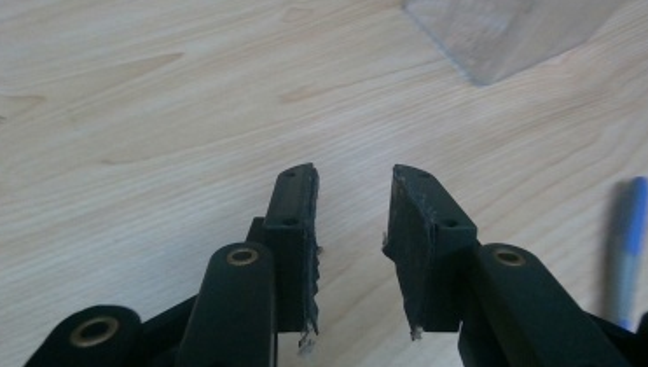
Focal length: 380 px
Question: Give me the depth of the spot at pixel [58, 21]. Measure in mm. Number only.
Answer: 212

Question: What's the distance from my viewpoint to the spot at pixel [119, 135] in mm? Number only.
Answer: 181

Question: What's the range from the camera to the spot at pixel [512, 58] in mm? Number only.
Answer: 203

